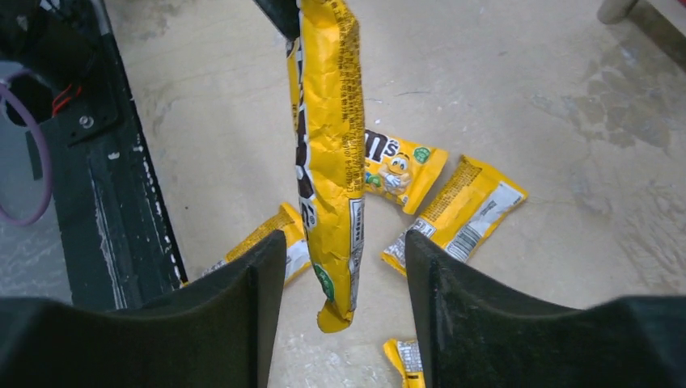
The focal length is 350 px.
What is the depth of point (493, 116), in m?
0.322
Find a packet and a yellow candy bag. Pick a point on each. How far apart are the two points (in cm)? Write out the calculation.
Packet: pixel (480, 196), depth ≈ 28.7 cm
Yellow candy bag: pixel (324, 76), depth ≈ 10.3 cm
Offset in the image plane ≈ 11.9 cm
Depth offset = 28.7 - 10.3 = 18.4 cm
Distance = sqrt(offset in the image plane^2 + depth offset^2) = sqrt(11.9^2 + 18.4^2) = 21.9 cm
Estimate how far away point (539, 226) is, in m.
0.294
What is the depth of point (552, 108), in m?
0.315
